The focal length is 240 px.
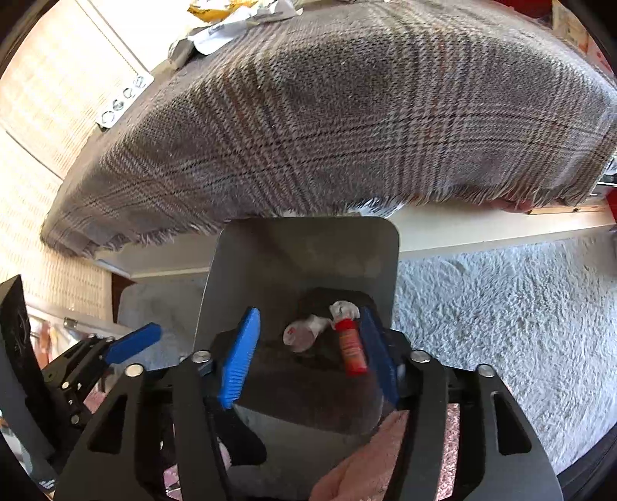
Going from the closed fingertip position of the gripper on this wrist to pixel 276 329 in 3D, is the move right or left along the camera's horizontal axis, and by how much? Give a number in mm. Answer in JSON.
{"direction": "left", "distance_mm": 29}

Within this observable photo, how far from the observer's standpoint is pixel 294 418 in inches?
6.46

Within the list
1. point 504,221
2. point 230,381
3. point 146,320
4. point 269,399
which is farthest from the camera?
point 146,320

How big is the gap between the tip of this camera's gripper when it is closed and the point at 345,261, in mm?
88

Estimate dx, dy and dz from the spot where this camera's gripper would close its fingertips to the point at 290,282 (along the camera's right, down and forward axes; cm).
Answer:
(-1.7, -1.0, 8.5)

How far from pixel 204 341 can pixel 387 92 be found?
0.262 meters

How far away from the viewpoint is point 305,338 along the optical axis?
19.1cm

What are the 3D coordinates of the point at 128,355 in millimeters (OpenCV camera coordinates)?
(-145, 82, 139)

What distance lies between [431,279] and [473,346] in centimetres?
14.9

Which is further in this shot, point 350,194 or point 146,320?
point 146,320

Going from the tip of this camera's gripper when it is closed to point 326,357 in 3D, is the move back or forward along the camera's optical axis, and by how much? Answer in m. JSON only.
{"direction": "forward", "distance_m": 0.050}

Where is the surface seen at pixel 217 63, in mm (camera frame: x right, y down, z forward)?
(-64, -135, 119)

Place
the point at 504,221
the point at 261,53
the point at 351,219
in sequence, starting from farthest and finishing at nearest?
the point at 504,221, the point at 351,219, the point at 261,53

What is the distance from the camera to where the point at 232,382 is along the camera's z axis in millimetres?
70

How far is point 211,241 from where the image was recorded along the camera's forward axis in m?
0.382

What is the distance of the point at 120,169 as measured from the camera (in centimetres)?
15.5

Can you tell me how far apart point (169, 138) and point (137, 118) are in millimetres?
57

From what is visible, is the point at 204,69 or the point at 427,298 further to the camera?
the point at 427,298

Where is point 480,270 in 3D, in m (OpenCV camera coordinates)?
(0.322, 0.031, 0.357)

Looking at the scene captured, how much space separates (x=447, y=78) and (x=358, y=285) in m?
0.168

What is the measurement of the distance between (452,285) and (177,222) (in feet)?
1.447

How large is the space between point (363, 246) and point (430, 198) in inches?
3.33

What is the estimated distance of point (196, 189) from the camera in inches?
7.66

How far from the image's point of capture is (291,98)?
0.115 metres

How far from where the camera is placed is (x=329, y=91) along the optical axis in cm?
11.0

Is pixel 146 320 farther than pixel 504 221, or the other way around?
pixel 146 320

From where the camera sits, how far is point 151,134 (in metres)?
0.129
